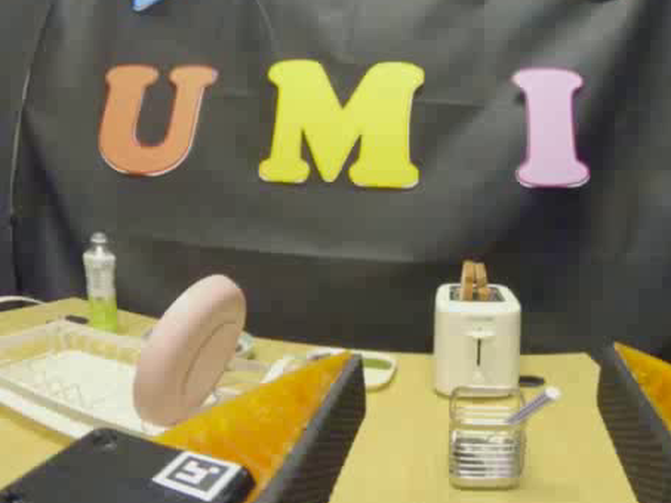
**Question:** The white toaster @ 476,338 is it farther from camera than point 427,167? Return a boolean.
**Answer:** False

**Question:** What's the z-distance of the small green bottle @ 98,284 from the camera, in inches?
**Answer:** It's roughly 31.4 inches from the lens.

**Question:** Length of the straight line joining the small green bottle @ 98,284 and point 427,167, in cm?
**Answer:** roughly 71.4 centimetres

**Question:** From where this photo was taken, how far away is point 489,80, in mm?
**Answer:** The depth is 924 millimetres.

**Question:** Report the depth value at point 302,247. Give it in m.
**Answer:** Maybe 1.008 metres.

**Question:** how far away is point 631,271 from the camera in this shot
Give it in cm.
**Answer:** Somewhere near 88.3 centimetres.

